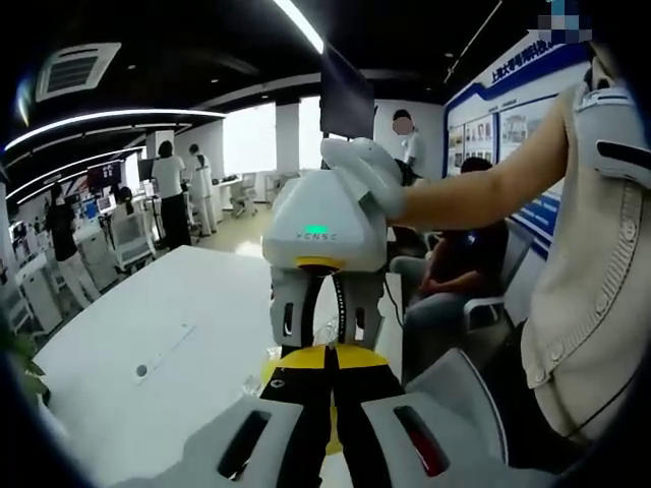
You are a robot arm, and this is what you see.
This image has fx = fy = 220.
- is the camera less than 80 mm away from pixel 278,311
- No.
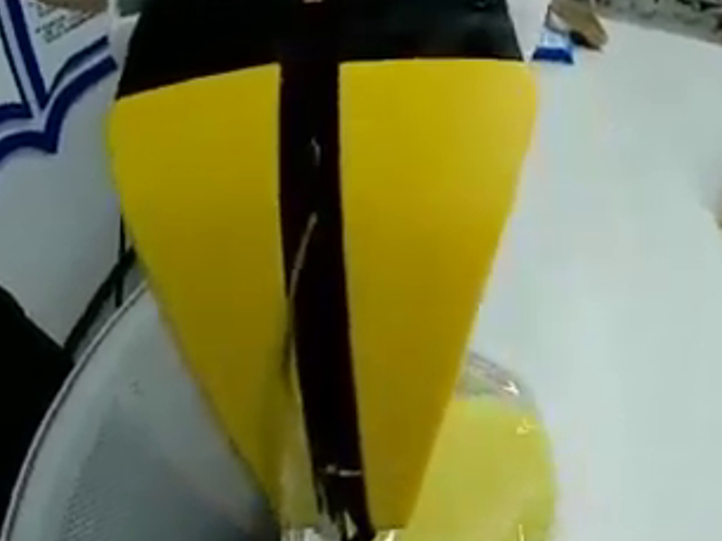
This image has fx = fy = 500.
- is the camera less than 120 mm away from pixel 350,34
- Yes.
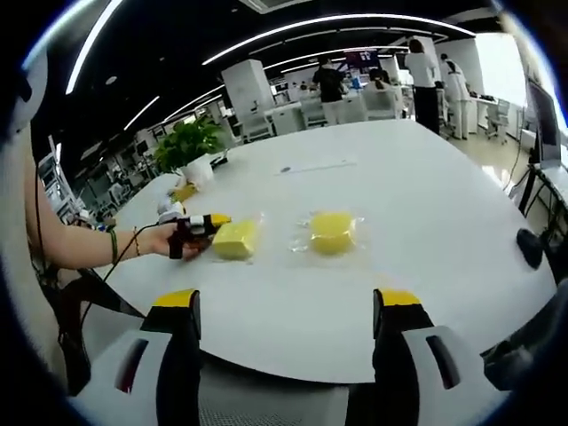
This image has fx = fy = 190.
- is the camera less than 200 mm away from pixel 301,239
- No.
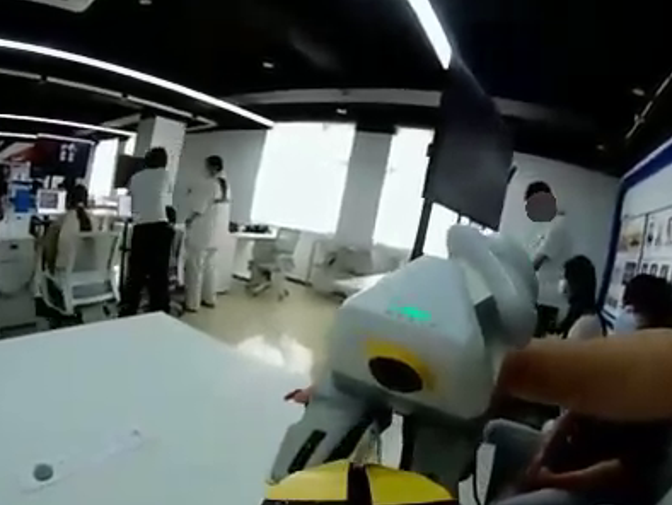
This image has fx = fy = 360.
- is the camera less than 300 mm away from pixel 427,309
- Yes.
